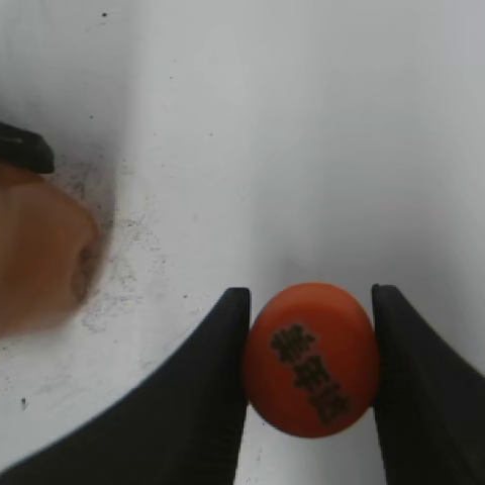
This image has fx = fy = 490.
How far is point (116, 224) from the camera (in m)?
0.183
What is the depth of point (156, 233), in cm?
18.2
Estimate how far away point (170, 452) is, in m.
0.061
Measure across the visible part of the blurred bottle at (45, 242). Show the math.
Physical span ≈ 4.9 cm
Edges: (45, 180), (45, 328)
Span in the image = 328 − 180 = 148 px
